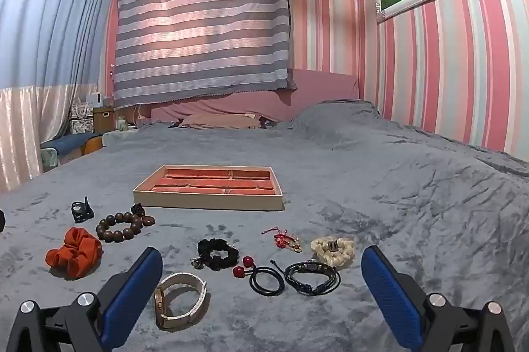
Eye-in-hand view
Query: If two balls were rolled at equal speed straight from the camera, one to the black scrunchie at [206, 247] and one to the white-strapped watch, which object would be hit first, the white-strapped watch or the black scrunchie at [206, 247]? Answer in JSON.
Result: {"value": "the white-strapped watch"}
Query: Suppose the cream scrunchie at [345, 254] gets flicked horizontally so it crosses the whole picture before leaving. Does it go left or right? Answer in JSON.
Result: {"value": "left"}
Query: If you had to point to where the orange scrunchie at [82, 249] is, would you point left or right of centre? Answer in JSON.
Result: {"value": "left"}
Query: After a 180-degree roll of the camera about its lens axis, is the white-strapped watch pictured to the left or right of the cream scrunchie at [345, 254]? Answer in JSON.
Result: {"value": "right"}
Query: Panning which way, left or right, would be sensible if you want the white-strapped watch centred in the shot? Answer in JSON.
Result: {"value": "left"}
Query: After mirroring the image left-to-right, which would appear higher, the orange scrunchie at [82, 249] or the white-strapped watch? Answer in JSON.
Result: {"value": "the orange scrunchie"}
